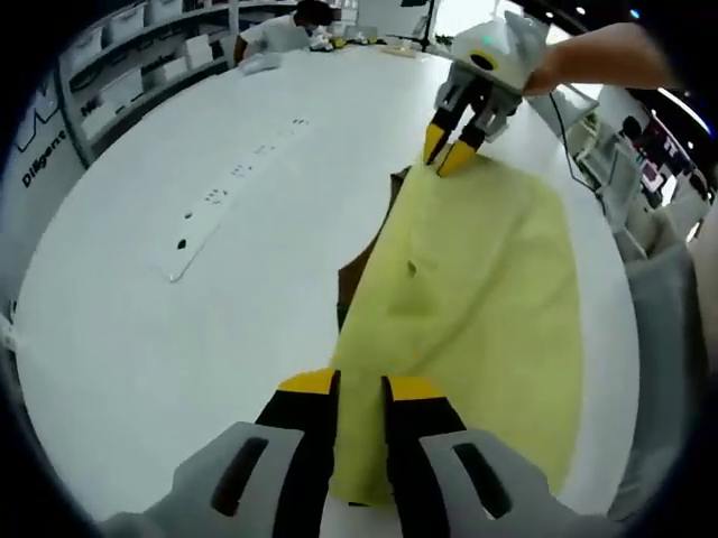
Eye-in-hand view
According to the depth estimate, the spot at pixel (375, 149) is twenty-five centimetres from the camera.
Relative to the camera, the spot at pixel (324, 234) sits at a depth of eighteen centimetres.
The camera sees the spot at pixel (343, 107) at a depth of thirty-two centimetres.
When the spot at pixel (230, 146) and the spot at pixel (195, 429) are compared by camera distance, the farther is the spot at pixel (230, 146).
